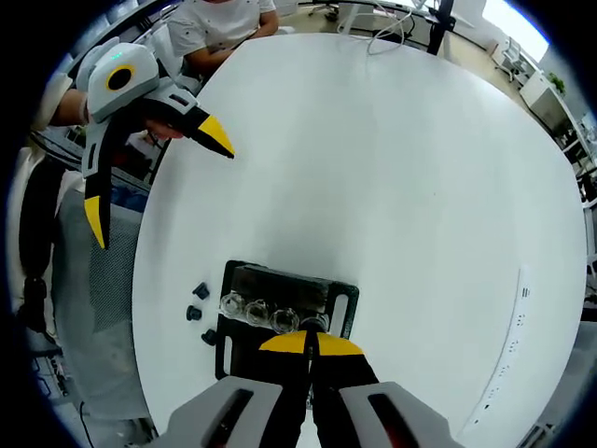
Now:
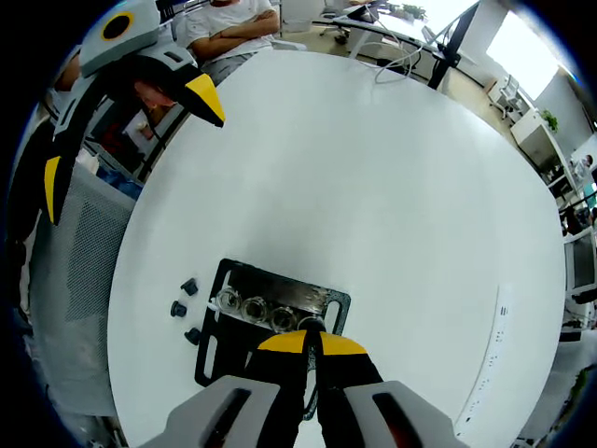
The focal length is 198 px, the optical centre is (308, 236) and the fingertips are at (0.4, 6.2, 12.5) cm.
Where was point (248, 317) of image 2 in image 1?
[252, 320]
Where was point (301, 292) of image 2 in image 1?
[304, 291]
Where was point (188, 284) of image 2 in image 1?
[200, 288]
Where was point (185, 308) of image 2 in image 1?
[200, 312]
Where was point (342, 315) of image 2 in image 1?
[352, 307]
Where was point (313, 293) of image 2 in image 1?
[316, 291]
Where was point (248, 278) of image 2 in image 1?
[251, 280]
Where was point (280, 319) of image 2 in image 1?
[284, 319]
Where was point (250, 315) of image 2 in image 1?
[255, 316]
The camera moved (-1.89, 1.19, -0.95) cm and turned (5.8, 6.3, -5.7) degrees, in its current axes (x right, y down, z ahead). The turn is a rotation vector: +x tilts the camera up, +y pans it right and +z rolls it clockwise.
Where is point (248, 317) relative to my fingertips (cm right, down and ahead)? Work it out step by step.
Match in image 1: (252, 320)
Lens distortion: small
With the camera's turn undone = (252, 320) rotated by (-5.8, -6.3, 5.7) degrees = (214, 341)
Parallax in x = 214 - 248 = -34 px
Pixels from centre = 214 - 308 = -94 px
Depth = (focal length × move right - pixels from centre × move ahead) / parallax = (198 × (-1.89) - (-94) × (-0.95)) / (-34) = (-374.22 - 89.3) / (-34) = -463.52 / (-34) = 13.6 cm
Right of the camera ≈ -4.5 cm
Down from the camera ≈ 6.1 cm
Offset = (right, down, depth) - fingertips = (-4.5, 6.1, 13.6) - (0.4, 6.2, 12.5) = (-4.9, -0.1, 1.1) cm
Is that point where the fingertips would close? maybe
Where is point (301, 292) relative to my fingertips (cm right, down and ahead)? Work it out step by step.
Match in image 1: (304, 291)
Lens distortion: small
With the camera's turn undone = (304, 291) rotated by (-5.8, -6.3, 5.7) degrees = (275, 312)
Parallax in x = 275 - 301 = -26 px
Pixels from centre = 275 - 308 = -33 px
Depth = (focal length × move right - pixels from centre × move ahead) / parallax = (198 × (-1.89) - (-33) × (-0.95)) / (-26) = (-374.22 - 31.35) / (-26) = -405.57 / (-26) = 15.6 cm
Right of the camera = (x - centre x) × depth / focal length = (301 - 308) × 15.6 / 198 = -0.6 cm
Down from the camera = (y - centre y) × depth / focal length = (292 - 236) × 15.6 / 198 = 4.4 cm
Offset = (right, down, depth) - fingertips = (-0.6, 4.4, 15.6) - (0.4, 6.2, 12.5) = (-1.0, -1.8, 3.1) cm
Is that point where the fingertips would close? no
